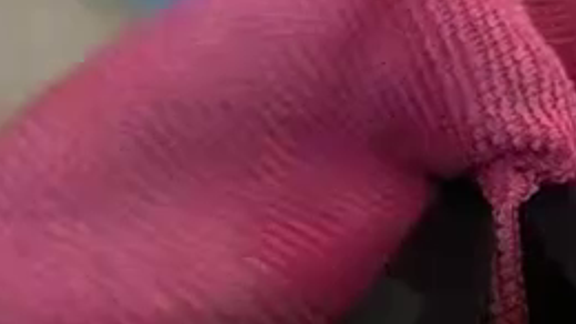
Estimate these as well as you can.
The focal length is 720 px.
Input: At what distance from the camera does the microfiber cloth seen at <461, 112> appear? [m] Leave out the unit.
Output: 0.085
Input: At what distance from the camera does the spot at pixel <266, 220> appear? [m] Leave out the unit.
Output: 0.089
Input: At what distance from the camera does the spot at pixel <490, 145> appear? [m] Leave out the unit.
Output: 0.085
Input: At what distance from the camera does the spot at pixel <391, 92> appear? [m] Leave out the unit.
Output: 0.088
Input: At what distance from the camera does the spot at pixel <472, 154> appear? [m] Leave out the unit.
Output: 0.087
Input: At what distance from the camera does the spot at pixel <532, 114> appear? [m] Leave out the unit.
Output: 0.084
